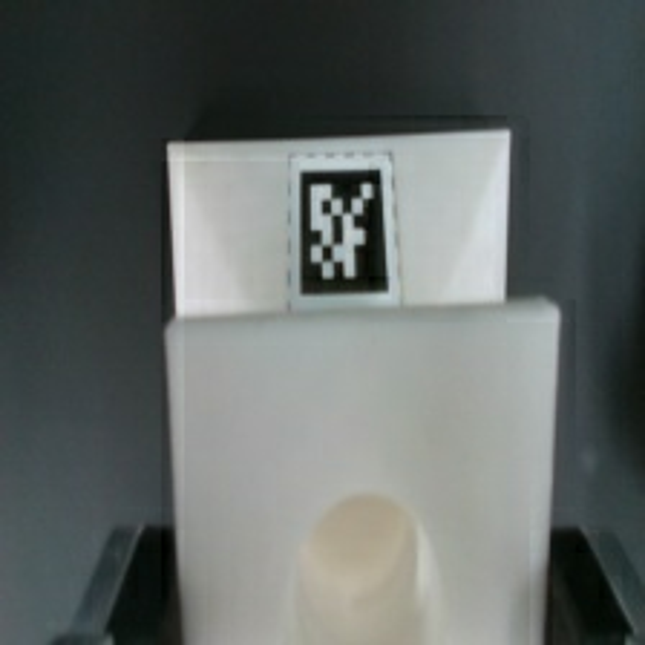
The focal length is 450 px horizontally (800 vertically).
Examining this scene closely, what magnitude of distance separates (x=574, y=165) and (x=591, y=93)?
1.2cm

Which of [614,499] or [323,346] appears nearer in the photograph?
[323,346]

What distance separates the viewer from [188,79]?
12.2 cm

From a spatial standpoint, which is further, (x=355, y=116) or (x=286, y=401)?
(x=355, y=116)

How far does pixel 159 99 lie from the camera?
123 mm

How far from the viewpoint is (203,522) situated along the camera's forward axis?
0.260ft

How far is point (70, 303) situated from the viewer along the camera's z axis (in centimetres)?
12.8

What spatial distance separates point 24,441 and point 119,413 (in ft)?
0.091

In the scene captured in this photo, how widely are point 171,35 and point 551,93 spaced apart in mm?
104

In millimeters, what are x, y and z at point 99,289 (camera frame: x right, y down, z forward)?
(-64, -4, 127)

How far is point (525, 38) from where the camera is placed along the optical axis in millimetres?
125

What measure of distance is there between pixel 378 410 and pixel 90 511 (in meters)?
0.099

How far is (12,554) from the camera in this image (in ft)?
0.441

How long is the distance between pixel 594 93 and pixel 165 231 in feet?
0.397

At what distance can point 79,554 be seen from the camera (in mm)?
135

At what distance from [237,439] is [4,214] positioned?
9.1cm

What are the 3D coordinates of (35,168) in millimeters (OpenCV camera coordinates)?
(-79, -23, 123)

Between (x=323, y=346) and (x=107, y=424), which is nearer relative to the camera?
(x=323, y=346)

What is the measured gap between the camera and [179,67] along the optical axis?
4.80 inches

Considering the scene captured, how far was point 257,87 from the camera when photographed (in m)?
0.123

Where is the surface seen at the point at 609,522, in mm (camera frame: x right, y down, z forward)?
(87, 36, 141)
